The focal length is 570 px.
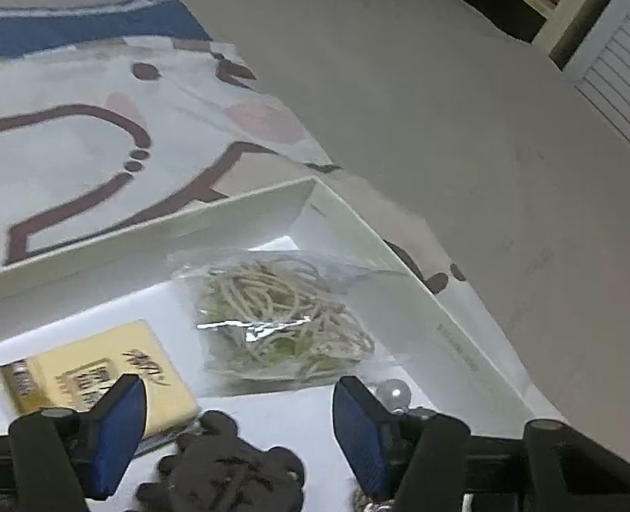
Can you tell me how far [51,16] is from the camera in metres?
0.436

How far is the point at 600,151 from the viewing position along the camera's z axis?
782mm

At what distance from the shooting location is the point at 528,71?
2.766 ft

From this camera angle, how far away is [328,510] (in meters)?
0.258

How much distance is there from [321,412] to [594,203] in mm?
535

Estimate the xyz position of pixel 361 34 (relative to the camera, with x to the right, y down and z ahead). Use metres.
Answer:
(0.063, -0.278, 0.687)

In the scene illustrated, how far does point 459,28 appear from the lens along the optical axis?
0.856 metres

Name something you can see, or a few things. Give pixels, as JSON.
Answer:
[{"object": "gold packet", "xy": [103, 373]}]

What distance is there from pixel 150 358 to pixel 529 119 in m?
0.654

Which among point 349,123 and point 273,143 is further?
point 349,123

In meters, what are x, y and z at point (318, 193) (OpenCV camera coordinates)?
(0.003, -0.038, 0.348)

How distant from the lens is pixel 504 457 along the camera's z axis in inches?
3.79

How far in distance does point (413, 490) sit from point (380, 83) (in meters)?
0.583

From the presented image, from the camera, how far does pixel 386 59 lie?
0.665m

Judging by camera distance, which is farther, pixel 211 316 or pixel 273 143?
pixel 273 143

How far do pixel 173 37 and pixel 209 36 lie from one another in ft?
0.284

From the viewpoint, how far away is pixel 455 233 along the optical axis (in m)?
0.488

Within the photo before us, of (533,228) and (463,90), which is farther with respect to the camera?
(463,90)
